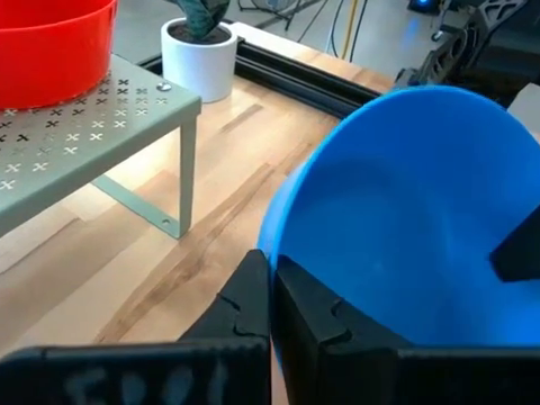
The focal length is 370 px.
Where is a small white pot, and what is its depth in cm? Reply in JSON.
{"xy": [198, 65], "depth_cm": 44.7}
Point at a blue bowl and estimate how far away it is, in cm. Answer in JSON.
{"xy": [429, 174], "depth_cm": 14.8}
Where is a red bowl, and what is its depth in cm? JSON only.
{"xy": [8, 54], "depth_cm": 16.4}
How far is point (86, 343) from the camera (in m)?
0.246
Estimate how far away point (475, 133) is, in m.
0.132
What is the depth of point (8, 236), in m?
0.299
